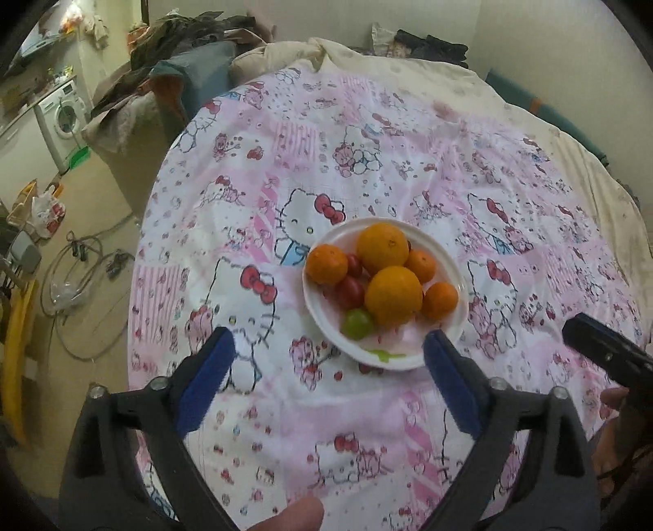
Question: From this photo, how wide is the green fruit at pixel (357, 325)? A rough figure will do.
Answer: Roughly 3 cm.

Question: Find the distance between the white plate and the camera. A rough figure will do.
Answer: Roughly 26 cm.

Question: Tell me the distance from the viewpoint to the green fruit at pixel (357, 325). A rough figure will do.
Answer: Roughly 24 cm.

